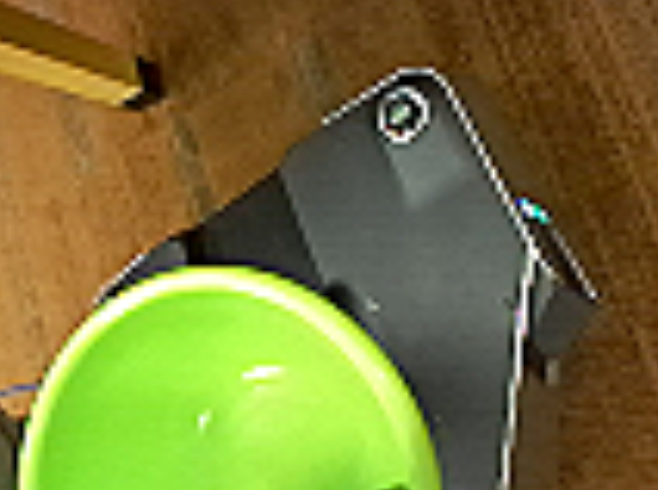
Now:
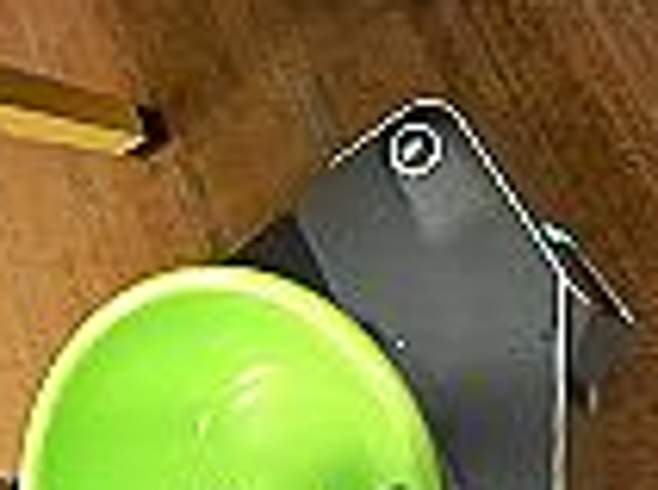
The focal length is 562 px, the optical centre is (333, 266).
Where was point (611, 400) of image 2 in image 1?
[572, 378]
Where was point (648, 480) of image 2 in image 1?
[599, 457]
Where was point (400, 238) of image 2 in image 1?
[380, 203]
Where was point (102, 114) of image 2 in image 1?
[99, 62]
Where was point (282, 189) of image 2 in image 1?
[271, 149]
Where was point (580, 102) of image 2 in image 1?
[572, 85]
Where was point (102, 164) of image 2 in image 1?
[97, 114]
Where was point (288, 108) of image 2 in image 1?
[286, 70]
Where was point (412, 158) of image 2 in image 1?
[399, 124]
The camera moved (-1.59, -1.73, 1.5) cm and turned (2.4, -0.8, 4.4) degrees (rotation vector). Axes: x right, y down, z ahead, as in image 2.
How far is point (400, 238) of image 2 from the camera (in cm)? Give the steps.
Match in image 1: (380, 203)
Lens distortion: small
With the camera's turn undone = (380, 203) rotated by (-2.4, 0.8, -4.4) degrees = (384, 223)
Disparity in x = 384 − 400 = -16 px
Pixels from centre = 384 − 333 = 51 px
Depth = (focal length × move right − pixels from centre × move ahead) / disparity = (562 × (-1.59) − 51 × 1.5) / (-16) = (-893.58 − 76.5) / (-16) = -970.08 / (-16) = 60.6 cm
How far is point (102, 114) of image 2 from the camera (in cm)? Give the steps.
Match in image 1: (99, 62)
Lens distortion: small
With the camera's turn undone = (99, 62) rotated by (-2.4, 0.8, -4.4) degrees = (97, 107)
Disparity in y = 107 − 114 = -7 px, too small to triangulate
Estimated depth ≈ 100.6 cm
